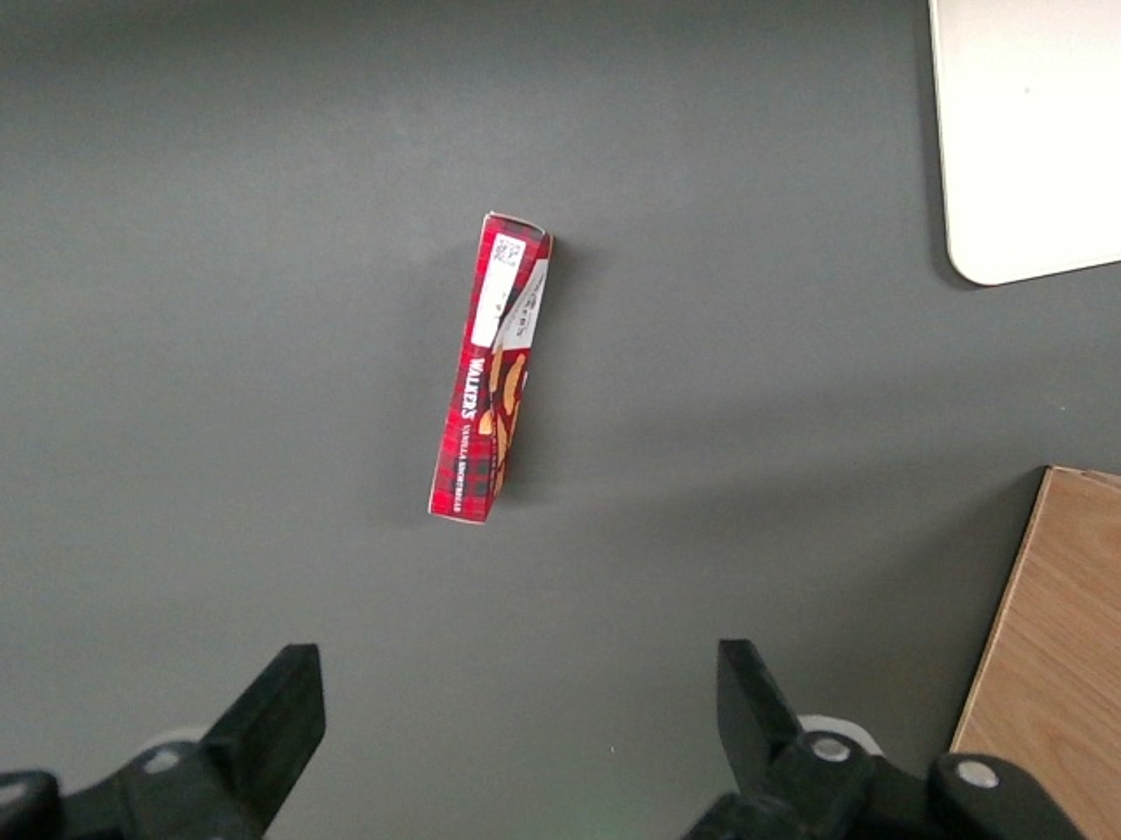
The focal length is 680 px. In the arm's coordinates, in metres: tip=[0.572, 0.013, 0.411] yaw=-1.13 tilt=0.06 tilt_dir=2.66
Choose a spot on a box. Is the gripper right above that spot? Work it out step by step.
Box: pixel (515, 249)
Spot straight below the gripper: (571, 392)
Error right in the image ~ -0.031 m
Error up in the image ~ 0.110 m
Image right, in the arm's axes = (cos(yaw), sin(yaw)) = (cos(-1.13), sin(-1.13)) = (0.427, -0.904)
Image up, in the arm's axes = (-sin(yaw), cos(yaw)) = (0.904, 0.427)
Move = error right * image right + error up * image up = -0.031 * (0.427, -0.904) + 0.110 * (0.904, 0.427) = (0.086, 0.075) m
Target = tip + move = (0.572, 0.013) + (0.086, 0.075) = (0.658, 0.088) m
Distance to move = sqrt(0.086**2 + 0.075**2) = 0.114 m
Lined up (within 0.02 m)? 0.114 >= 0.02, so no
